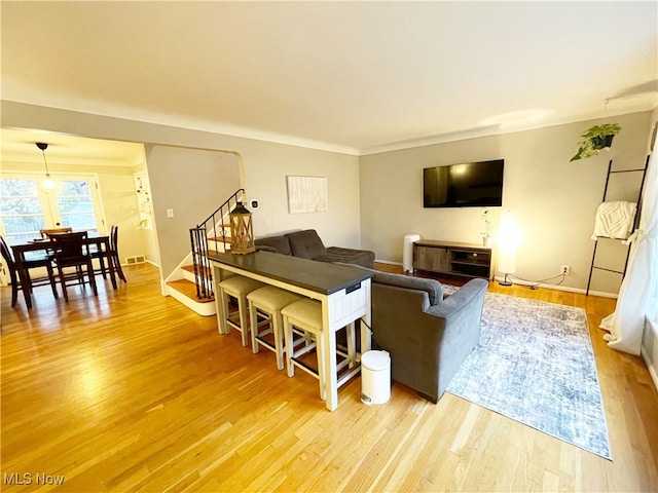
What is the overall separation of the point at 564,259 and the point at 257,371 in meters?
4.40

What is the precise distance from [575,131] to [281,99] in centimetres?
384

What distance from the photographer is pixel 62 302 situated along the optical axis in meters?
4.00

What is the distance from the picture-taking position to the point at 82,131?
2.60 meters

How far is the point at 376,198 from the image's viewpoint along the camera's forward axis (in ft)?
18.7

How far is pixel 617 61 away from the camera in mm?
2084

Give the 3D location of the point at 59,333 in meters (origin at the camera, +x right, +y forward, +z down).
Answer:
(-3.07, 3.06, 0.99)

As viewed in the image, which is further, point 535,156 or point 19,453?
point 535,156

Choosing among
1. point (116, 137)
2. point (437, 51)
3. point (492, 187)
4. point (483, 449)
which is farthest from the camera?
point (492, 187)

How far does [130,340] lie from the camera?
9.45 ft

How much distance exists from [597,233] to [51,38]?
5274mm

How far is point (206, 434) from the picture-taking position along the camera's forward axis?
1.71 metres

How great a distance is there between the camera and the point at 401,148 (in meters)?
5.16

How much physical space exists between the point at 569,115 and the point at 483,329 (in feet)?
9.84

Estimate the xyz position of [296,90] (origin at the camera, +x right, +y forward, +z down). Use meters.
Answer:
(-0.30, 2.49, -1.44)

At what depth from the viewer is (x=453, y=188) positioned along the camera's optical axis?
4.57 meters

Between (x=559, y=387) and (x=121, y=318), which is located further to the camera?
(x=121, y=318)

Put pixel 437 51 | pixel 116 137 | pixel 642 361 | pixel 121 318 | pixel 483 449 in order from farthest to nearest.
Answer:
pixel 121 318
pixel 116 137
pixel 642 361
pixel 437 51
pixel 483 449

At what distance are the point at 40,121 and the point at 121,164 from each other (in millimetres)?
4488

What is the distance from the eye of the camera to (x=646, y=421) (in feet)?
5.59

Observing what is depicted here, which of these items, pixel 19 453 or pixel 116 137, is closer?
pixel 19 453

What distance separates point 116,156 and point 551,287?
847cm

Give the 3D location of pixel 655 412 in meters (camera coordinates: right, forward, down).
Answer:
(2.15, 1.77, 1.09)
